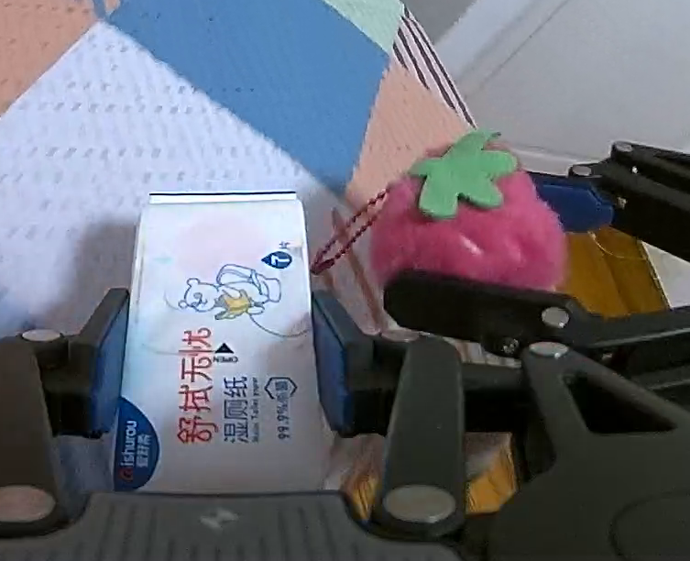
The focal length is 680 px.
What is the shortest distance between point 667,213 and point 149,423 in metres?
0.180

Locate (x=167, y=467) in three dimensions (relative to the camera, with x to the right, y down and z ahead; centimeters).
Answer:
(-3.2, 3.6, 12.3)

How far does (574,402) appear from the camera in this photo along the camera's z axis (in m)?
0.097

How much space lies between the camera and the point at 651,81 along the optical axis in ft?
3.852

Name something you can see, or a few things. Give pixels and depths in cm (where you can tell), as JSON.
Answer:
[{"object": "white wet-wipe pack", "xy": [221, 368], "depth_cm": 13.9}, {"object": "strawberry plush", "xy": [468, 222], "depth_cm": 18.8}, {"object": "red bead chain", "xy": [348, 236]}]

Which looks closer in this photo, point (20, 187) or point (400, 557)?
point (400, 557)

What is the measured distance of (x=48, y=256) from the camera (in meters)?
0.188

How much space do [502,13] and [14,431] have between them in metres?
0.909

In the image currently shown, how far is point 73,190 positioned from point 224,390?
4.11 inches

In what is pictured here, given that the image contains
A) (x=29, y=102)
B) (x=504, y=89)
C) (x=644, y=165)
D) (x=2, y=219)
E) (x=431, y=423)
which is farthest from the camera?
(x=504, y=89)

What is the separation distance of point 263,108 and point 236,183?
4.5 centimetres

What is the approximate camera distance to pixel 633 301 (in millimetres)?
1694

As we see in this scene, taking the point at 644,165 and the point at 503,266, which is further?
the point at 644,165

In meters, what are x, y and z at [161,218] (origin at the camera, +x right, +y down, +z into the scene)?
(-0.043, -0.014, 0.158)

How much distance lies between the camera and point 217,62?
27.0 centimetres

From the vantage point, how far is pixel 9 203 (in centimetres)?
18.7

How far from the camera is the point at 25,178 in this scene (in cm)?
19.4

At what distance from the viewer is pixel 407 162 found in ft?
1.032
